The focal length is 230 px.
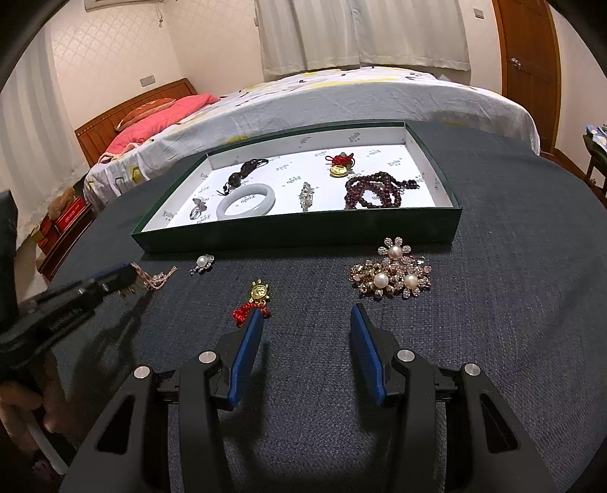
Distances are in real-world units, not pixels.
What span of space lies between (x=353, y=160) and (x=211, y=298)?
0.687 ft

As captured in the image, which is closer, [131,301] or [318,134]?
[131,301]

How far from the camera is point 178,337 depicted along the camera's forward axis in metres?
0.153

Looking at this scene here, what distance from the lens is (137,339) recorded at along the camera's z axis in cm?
15.7

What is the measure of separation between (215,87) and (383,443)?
2.503 metres

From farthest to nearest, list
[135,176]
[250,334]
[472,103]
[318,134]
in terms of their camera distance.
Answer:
1. [135,176]
2. [472,103]
3. [318,134]
4. [250,334]

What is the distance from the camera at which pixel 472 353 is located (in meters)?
0.101

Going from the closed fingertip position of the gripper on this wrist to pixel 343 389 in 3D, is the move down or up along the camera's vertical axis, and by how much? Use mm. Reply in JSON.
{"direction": "down", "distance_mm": 36}

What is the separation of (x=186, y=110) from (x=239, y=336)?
163.4 centimetres

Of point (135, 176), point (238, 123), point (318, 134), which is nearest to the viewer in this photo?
point (318, 134)

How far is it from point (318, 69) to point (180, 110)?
107.4 cm

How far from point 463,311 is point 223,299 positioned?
0.172 m

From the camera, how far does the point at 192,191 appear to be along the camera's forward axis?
32.4 cm

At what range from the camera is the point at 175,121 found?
1.085 metres

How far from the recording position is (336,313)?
0.472ft

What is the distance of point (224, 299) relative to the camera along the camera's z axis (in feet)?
0.556

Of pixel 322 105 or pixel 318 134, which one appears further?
pixel 322 105

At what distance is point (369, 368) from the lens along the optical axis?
0.080 metres

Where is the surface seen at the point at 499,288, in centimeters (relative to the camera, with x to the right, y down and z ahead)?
(13.7, 2.4, 12.2)

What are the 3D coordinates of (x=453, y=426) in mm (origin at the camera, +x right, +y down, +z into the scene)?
(49, 57, 50)

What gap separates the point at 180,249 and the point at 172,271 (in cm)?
2.5

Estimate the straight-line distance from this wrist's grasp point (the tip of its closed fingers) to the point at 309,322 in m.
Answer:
0.015

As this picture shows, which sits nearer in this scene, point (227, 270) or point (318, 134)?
point (227, 270)

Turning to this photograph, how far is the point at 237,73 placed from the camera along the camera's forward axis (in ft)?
5.141

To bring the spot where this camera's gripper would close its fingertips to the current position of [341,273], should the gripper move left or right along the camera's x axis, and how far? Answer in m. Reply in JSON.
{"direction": "right", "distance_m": 0.024}

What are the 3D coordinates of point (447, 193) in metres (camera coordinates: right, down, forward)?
(0.114, -0.049, 0.158)

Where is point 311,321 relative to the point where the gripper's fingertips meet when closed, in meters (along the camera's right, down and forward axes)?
(0.002, 0.006, 0.014)
